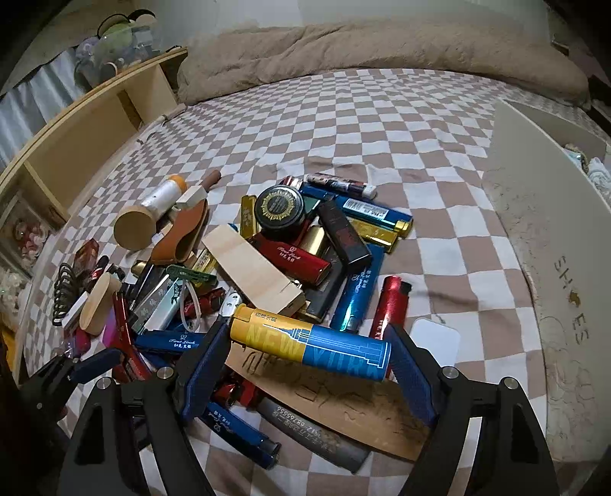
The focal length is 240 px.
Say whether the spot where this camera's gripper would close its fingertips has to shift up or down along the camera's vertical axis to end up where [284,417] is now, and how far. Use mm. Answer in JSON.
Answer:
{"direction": "down", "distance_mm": 62}

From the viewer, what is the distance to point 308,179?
0.256 metres

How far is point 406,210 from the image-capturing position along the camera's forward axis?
21.0 cm

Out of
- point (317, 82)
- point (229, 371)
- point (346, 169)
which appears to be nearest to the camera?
point (229, 371)

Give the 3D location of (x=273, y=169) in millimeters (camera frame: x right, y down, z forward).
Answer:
(-47, -129, 307)

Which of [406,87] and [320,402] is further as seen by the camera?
[406,87]

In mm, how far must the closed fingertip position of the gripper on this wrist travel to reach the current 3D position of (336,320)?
41

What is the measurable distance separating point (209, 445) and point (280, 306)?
0.407ft

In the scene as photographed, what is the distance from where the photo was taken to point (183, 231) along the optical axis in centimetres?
23.8

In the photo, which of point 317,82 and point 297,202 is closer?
point 297,202

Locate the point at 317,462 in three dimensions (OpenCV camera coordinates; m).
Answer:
(0.006, 0.126, 0.109)

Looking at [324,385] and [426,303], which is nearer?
[324,385]

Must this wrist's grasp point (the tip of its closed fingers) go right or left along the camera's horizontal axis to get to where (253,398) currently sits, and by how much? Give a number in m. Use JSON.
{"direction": "left", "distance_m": 0.038}

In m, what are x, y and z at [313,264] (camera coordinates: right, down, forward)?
(0.004, 0.002, 0.183)

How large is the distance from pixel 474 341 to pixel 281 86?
85.2cm

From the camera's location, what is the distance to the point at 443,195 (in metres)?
0.208

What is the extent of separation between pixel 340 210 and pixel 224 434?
8.20 inches

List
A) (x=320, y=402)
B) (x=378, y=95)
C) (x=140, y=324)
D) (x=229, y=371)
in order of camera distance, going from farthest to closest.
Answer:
(x=378, y=95)
(x=140, y=324)
(x=229, y=371)
(x=320, y=402)

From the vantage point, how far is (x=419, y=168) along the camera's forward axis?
24.3 centimetres

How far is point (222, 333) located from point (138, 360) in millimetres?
109

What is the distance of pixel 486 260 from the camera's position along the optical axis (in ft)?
0.526

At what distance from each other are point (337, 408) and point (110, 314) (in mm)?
261

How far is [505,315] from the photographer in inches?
5.12

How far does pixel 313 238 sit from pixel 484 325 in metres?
0.162

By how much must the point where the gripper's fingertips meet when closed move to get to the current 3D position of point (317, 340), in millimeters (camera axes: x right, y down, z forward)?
(3, -2, -29)

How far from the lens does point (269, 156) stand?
0.334m

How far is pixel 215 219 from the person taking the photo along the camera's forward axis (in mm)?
278
